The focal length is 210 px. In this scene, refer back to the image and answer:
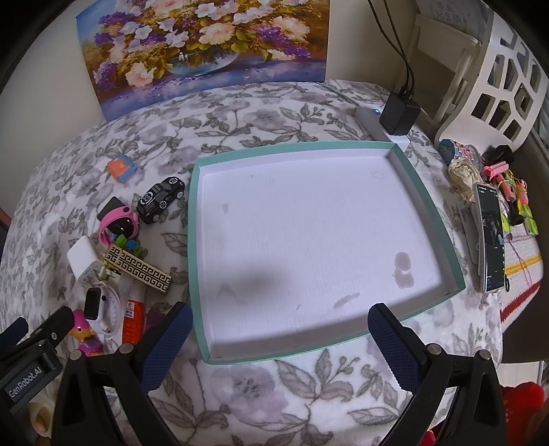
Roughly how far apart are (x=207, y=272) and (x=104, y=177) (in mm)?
297

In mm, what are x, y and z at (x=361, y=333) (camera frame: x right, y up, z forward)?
(77, -85, 172)

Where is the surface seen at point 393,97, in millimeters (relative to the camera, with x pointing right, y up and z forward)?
(174, 218, 226)

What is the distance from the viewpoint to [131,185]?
26.6 centimetres

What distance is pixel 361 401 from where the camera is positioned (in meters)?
0.15

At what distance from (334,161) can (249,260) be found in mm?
182

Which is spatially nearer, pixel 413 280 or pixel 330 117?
pixel 413 280

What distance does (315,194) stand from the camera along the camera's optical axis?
25.1cm

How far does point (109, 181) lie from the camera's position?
273mm

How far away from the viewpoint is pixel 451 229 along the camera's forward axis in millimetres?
237

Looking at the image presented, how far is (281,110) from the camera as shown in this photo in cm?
33.2

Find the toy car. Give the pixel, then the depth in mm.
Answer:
[160,199], 230 mm

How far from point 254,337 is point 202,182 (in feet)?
0.65

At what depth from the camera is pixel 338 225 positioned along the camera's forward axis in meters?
0.23

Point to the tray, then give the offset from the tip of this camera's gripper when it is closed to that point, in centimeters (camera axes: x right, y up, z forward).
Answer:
(198,261), offset (-8.5, 1.6, 8.1)

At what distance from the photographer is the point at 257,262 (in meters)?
0.22

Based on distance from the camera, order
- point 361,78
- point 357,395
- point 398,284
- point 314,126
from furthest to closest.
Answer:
point 361,78 → point 314,126 → point 398,284 → point 357,395

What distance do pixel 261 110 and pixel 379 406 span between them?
0.47 meters

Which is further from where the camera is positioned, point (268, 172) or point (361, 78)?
point (361, 78)

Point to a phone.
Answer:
(492, 237)
